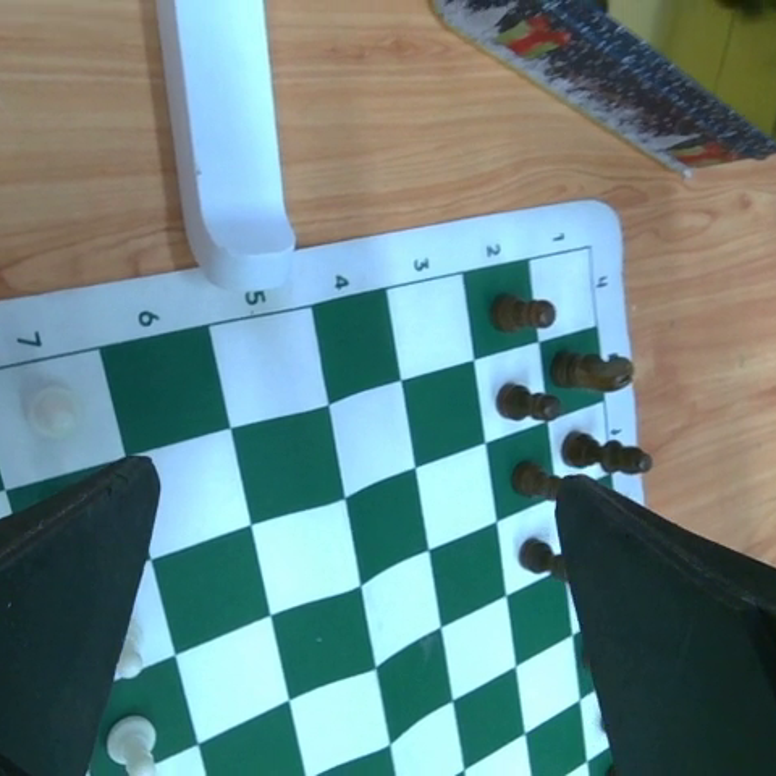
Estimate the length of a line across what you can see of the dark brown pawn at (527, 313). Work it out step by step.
Physical size ≈ 2.8 cm
Endpoints: (490, 313), (555, 313)
Apparent size = 555 - 490 = 65 px
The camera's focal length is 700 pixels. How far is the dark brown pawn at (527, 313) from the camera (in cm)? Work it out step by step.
Depth = focal length × physical size / apparent size = 700 × 2.8 / 65 = 30.2 cm
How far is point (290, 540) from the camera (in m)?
0.263
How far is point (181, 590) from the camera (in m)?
0.245
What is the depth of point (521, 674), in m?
0.330
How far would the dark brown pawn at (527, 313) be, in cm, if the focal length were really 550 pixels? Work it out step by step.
Depth = focal length × physical size / apparent size = 550 × 2.8 / 65 = 23.7 cm
